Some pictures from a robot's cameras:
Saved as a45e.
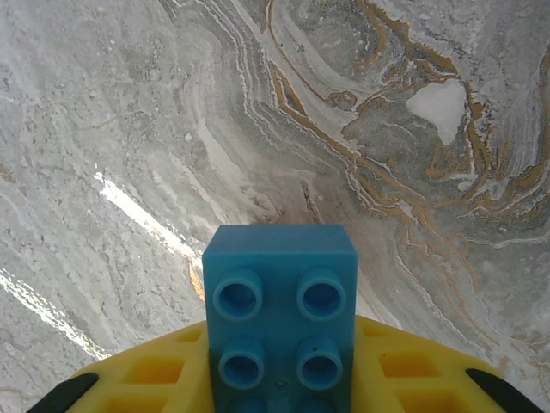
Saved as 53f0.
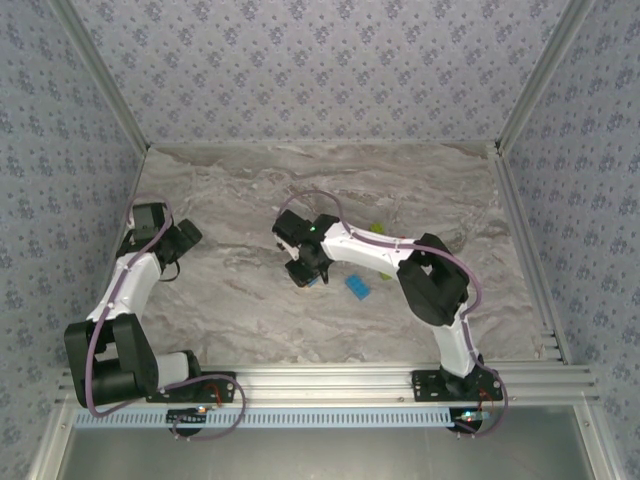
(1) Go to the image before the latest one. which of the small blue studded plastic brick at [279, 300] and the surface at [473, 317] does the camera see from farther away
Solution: I'd go with the surface at [473, 317].
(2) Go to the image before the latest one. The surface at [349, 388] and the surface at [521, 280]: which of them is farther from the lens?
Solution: The surface at [521, 280] is the more distant one.
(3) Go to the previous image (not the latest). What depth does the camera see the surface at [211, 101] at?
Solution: Approximately 119 millimeters.
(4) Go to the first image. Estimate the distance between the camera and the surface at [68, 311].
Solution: Roughly 143 millimeters.
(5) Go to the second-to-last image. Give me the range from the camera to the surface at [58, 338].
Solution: About 147 millimeters.
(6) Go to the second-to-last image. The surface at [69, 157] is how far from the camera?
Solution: It's roughly 127 millimeters from the lens.
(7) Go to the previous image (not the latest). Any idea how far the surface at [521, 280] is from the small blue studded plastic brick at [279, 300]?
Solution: Close to 110 millimeters.
